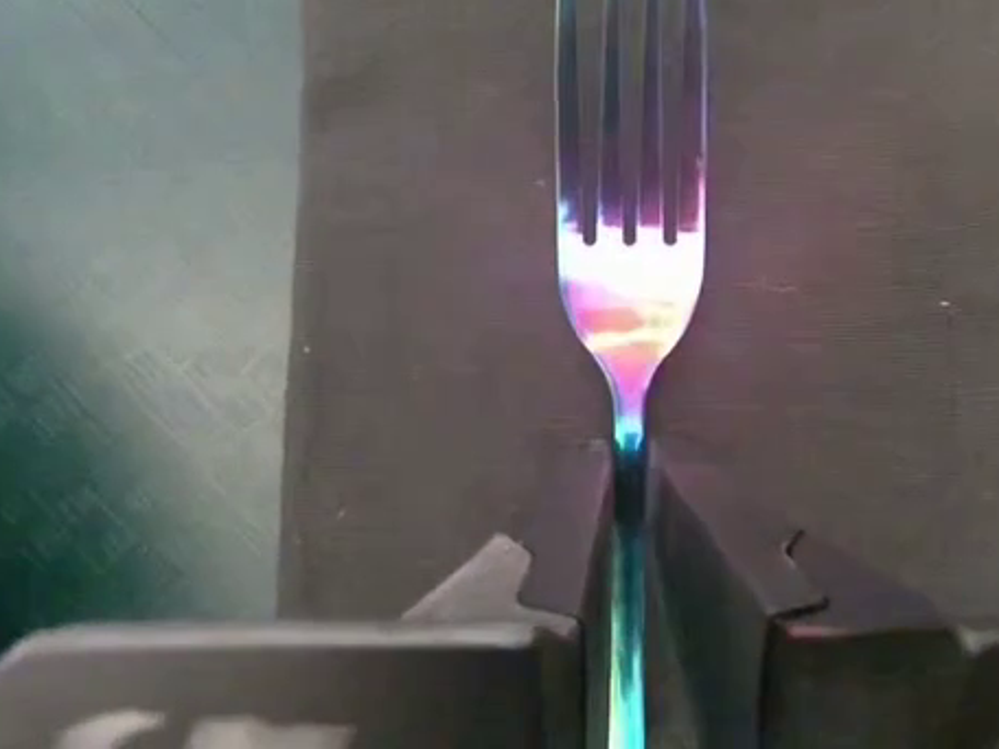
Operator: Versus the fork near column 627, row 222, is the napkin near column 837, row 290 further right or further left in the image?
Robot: right
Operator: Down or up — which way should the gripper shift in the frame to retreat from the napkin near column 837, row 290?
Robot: down
